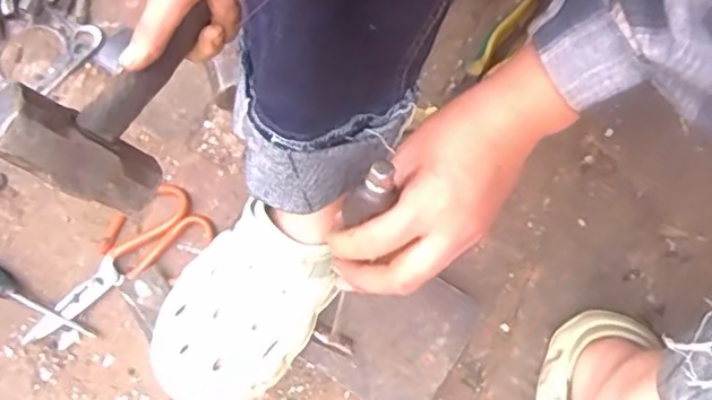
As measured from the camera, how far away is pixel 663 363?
0.426 meters

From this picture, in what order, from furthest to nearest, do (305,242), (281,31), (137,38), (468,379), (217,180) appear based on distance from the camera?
(217,180)
(468,379)
(305,242)
(137,38)
(281,31)

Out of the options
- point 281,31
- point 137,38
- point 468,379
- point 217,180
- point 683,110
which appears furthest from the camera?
point 217,180

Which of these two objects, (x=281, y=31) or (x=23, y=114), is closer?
(x=281, y=31)

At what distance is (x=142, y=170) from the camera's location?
1.368 feet

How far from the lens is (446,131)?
1.186 feet

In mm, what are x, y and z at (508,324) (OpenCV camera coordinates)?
(136, 111, 584)

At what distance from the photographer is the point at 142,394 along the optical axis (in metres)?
0.571

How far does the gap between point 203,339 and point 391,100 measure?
231mm

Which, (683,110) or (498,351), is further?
(498,351)

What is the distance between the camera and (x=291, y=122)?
32.2 centimetres

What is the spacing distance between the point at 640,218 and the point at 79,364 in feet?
1.757

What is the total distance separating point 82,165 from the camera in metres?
0.385

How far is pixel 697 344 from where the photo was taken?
1.269 feet

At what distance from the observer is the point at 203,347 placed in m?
0.465

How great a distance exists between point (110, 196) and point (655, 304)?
18.43 inches

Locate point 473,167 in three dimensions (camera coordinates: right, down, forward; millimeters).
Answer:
(63, -18, 350)

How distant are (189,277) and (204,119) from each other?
0.724ft

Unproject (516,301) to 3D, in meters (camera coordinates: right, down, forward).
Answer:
(0.145, 0.091, 0.590)

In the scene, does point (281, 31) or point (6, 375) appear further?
point (6, 375)

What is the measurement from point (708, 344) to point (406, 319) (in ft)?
0.720

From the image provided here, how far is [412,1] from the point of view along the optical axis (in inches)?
11.89

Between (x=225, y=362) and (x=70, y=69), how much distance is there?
40.1 centimetres
